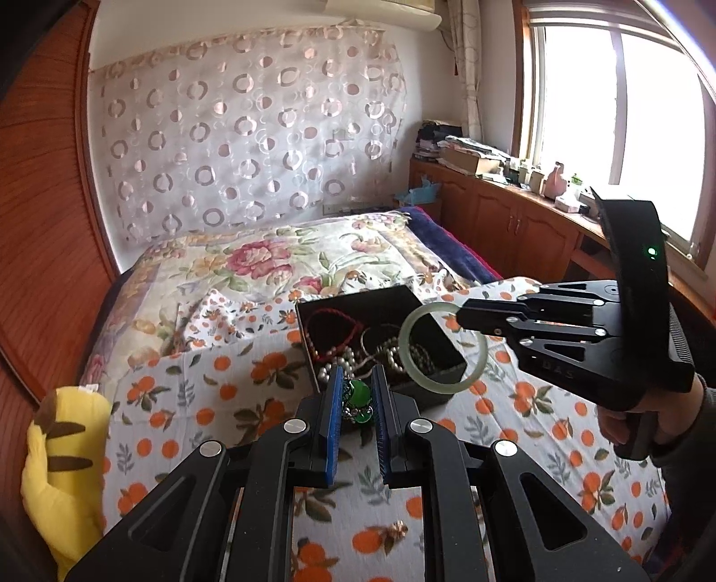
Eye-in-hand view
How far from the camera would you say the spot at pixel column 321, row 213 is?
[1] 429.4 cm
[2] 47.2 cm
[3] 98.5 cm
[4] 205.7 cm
4

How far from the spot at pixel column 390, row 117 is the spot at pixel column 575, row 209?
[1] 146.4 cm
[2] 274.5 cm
1

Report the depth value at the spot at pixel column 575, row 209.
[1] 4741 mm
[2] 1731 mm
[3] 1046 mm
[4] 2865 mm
3

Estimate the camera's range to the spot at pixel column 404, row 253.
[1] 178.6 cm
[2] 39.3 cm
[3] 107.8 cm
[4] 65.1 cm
3

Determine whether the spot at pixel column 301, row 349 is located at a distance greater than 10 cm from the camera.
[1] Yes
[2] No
1

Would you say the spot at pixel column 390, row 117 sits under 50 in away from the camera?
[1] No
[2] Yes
1

